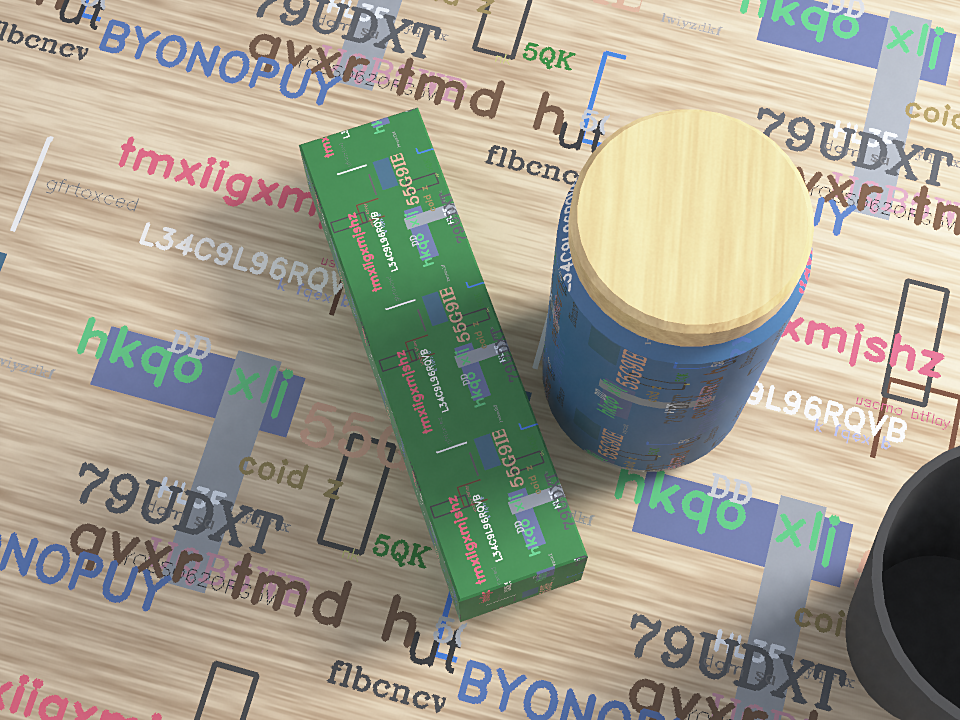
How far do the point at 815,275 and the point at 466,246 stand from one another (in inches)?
5.47

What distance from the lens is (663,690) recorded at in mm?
574

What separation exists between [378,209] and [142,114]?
4.76 inches

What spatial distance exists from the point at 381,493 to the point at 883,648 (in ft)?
0.633

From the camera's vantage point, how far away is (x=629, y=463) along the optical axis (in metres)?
0.585

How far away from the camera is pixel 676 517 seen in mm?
594

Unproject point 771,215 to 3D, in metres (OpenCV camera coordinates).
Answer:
(0.083, -0.041, 0.468)

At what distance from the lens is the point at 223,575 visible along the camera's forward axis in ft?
1.926

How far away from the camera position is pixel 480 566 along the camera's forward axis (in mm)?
545

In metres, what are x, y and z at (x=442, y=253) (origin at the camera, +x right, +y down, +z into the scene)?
(-0.013, -0.038, 0.581)

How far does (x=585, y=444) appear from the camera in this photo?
1.926 ft

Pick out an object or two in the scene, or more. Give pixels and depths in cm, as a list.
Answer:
- box (443, 366): 56.7 cm

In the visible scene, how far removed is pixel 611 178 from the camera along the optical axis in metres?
0.472

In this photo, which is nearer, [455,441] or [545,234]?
[455,441]

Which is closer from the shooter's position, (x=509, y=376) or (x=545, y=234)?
(x=509, y=376)

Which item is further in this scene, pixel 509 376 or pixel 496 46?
pixel 496 46

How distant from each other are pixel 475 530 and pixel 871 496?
0.497 feet

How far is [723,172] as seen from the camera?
0.472m
